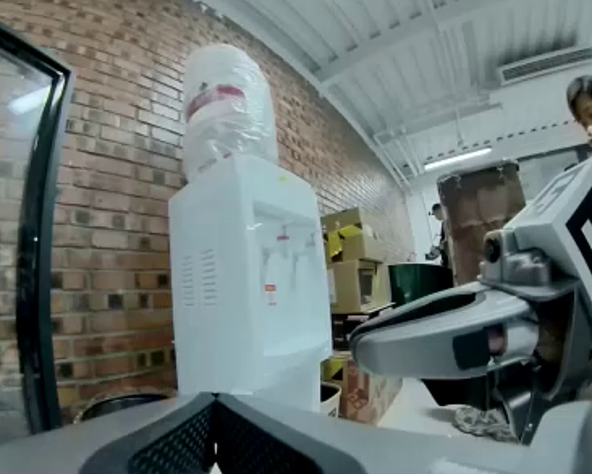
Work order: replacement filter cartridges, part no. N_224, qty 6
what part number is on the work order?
N_224

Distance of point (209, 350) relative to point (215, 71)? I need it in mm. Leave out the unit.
726

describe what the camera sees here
A white water dispenser with a plastic-wrapped bottle on top stands by a brick wall, with stacked cardboard boxes behind it, robot parts in the foreground and people in the background.

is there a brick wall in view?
Yes, a brick wall runs along the left side and into the background.

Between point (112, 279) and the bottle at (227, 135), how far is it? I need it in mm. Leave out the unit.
493

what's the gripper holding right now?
nothing that I can see

